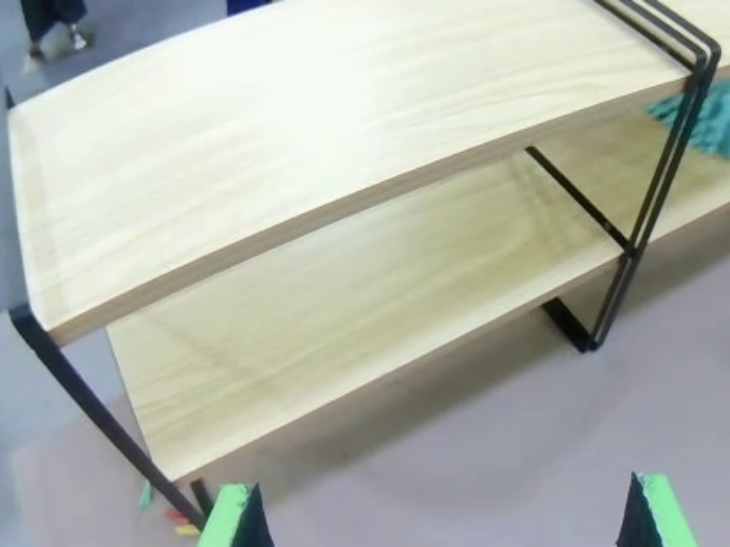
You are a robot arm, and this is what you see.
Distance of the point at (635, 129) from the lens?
60.0 cm.
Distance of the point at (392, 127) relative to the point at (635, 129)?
37.3 cm.
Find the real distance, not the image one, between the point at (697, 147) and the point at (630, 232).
15.5 cm.
